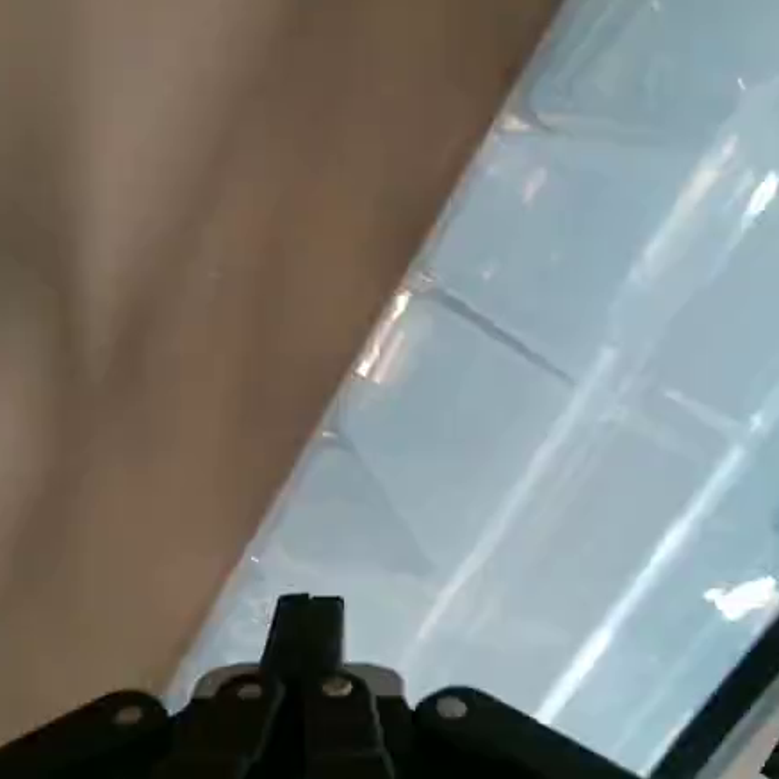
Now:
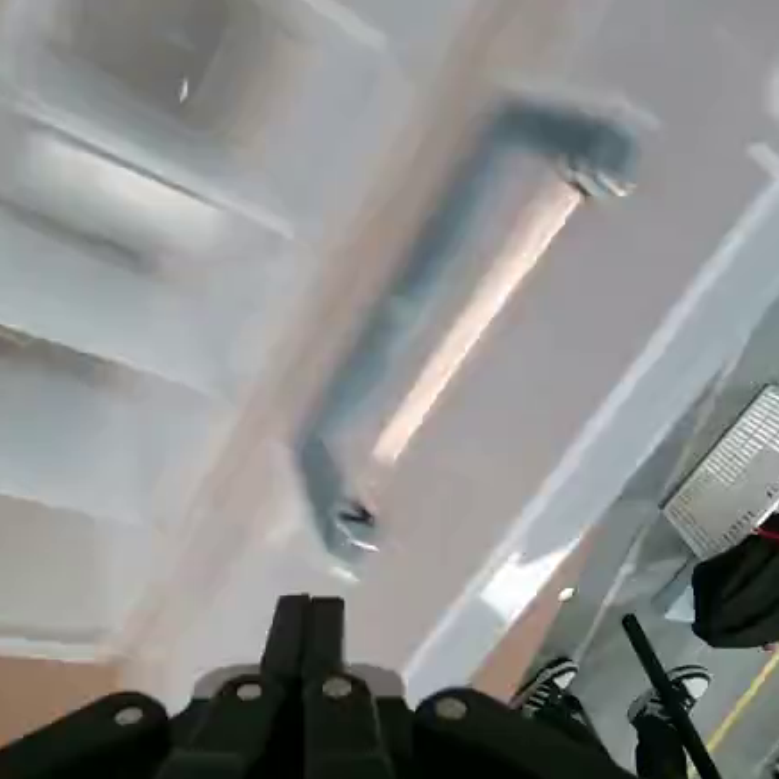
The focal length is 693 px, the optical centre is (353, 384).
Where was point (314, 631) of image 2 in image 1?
on the gripper
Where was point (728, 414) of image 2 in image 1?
hidden
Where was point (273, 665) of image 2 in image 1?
on the gripper
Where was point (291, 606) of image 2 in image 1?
on the gripper
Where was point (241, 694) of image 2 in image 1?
on the gripper
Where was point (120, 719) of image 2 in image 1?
on the gripper
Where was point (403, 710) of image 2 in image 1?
on the gripper
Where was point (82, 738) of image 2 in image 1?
on the gripper
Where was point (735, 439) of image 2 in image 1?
out of view
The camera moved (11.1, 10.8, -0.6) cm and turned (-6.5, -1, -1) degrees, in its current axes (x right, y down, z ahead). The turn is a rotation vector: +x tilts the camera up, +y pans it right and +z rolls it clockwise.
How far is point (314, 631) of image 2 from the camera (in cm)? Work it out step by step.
In image 1: it moves with the camera, so can't triangulate
Depth by eye ≈ 13.1 cm
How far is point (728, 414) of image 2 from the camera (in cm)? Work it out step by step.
In image 1: hidden, so can't triangulate
Depth by eye ≈ 149.7 cm
